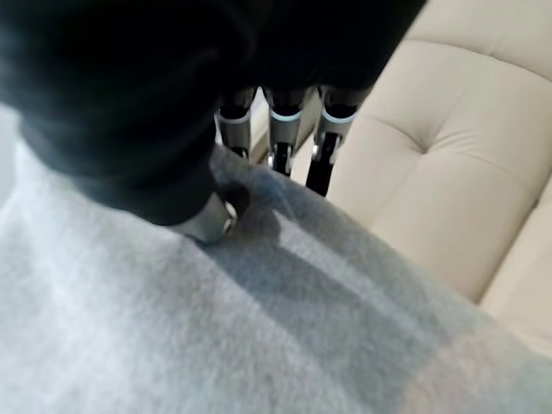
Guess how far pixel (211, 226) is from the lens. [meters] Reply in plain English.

0.092 meters from the camera.

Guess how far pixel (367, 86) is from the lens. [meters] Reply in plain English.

0.081 meters from the camera.

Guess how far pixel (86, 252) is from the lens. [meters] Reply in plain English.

0.098 meters from the camera.

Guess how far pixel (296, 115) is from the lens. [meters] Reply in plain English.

0.117 meters from the camera.

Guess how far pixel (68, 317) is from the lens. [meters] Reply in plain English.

0.093 meters from the camera.

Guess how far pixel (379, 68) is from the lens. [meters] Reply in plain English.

0.074 meters from the camera.

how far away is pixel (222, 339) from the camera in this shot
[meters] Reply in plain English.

0.085 meters or so.

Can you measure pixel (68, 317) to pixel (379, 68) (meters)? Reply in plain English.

Just about 0.124 meters.

